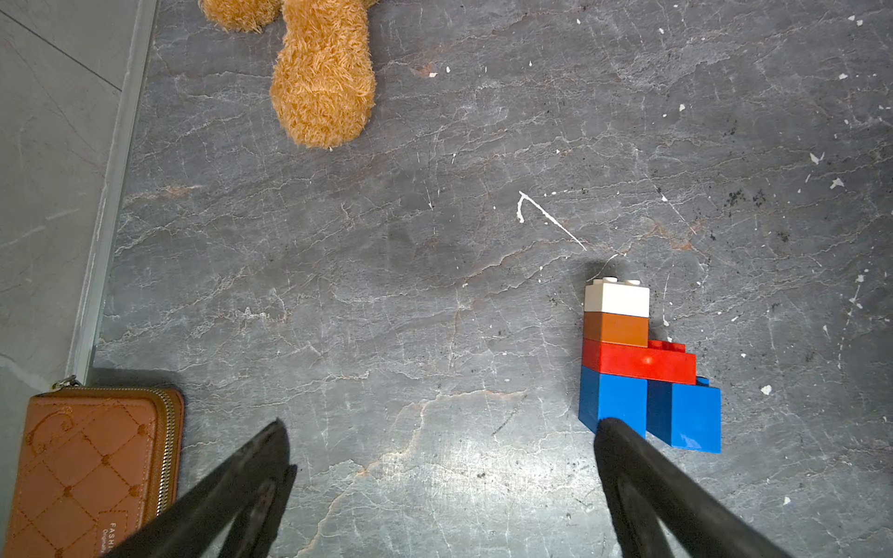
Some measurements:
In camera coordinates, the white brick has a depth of 8in.
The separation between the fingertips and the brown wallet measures 11in.
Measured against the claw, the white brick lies right.
